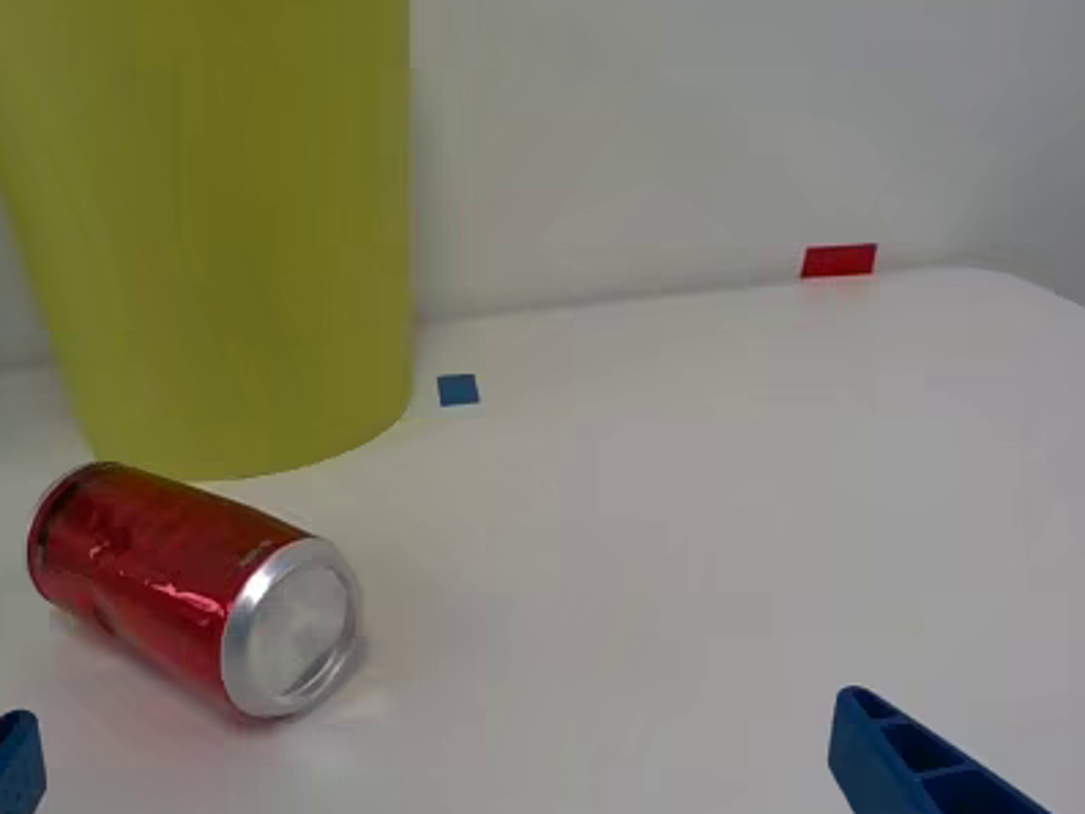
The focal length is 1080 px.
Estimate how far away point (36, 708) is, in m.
0.321
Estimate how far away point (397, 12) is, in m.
0.426
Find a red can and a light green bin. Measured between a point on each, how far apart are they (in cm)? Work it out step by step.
Red can: pixel (200, 588), depth ≈ 29.4 cm
Light green bin: pixel (192, 173), depth ≈ 39.3 cm
Gap across the image ≈ 13.9 cm
Depth gap = 39.3 - 29.4 = 9.9 cm
Straight-line distance = √(gap across the image² + depth gap²) = √(13.9² + 9.9²) = 17.1 cm
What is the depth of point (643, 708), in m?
0.299
